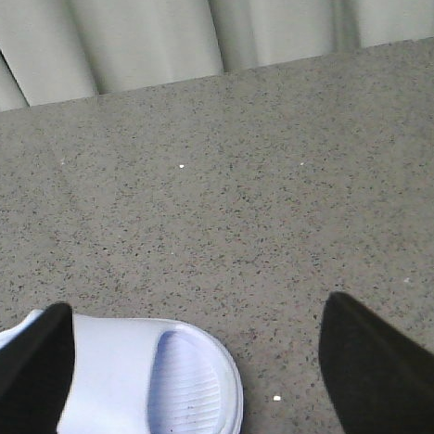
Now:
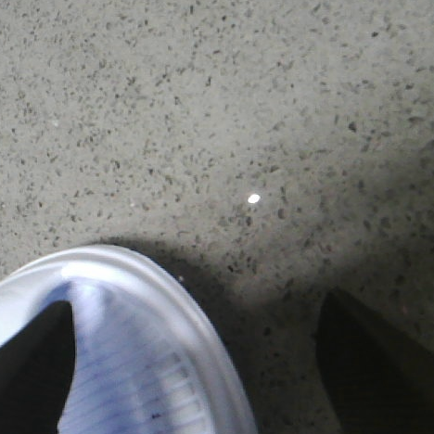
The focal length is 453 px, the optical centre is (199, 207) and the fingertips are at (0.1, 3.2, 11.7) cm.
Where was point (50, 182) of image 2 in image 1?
[159, 282]
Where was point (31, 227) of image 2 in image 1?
[139, 299]
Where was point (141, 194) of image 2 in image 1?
[206, 306]
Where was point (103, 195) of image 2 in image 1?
[185, 299]
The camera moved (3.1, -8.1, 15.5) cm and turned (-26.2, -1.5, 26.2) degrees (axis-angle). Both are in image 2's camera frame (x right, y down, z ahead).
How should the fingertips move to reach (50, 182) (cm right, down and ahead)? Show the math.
Same point in image 1: (159, 282)
Lens distortion: small
Without the rotation = (159, 282) rotated by (26.2, 1.5, -26.2) degrees = (160, 86)
Shift in x = 160 − 50 = 110 px
Pixels from centre = 160 − 199 = -39 px
Depth = (focal length × move right − pixels from centre × move ahead) / shift = (453 × 3.1 − (-39) × 15.5) / 110 = (1404.3 − (-604.5)) / 110 = 2008.8 / 110 = 18.3 cm
Right of the camera = (x − centre x) × depth / focal length = (50 − 199) × 18.3 / 453 = -6.0 cm
Down from the camera = (y − centre y) × depth / focal length = (182 − 207) × 18.3 / 453 = -1.0 cm
Offset = (right, down, depth) − fingertips = (-6.0, -1.0, 18.3) − (0.1, 3.2, 11.7) = (-6.1, -4.2, 6.6) cm
Between the fingers? no
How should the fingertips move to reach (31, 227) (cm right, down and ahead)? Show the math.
Same point in image 1: (139, 299)
Lens distortion: small
Without the rotation = (139, 299) rotated by (26.2, 1.5, -26.2) degrees = (150, 110)
Shift in x = 150 − 31 = 119 px
Pixels from centre = 150 − 199 = -49 px
Depth = (focal length × move right − pixels from centre × move ahead) / shift = (453 × 3.1 − (-49) × 15.5) / 119 = (1404.3 − (-759.5)) / 119 = 2163.8 / 119 = 18.2 cm
Right of the camera = (x − centre x) × depth / focal length = (31 − 199) × 18.2 / 453 = -6.7 cm
Down from the camera = (y − centre y) × depth / focal length = (227 − 207) × 18.2 / 453 = 0.8 cm
Offset = (right, down, depth) − fingertips = (-6.7, 0.8, 18.2) − (0.1, 3.2, 11.7) = (-6.8, -2.4, 6.5) cm
Between the fingers? no
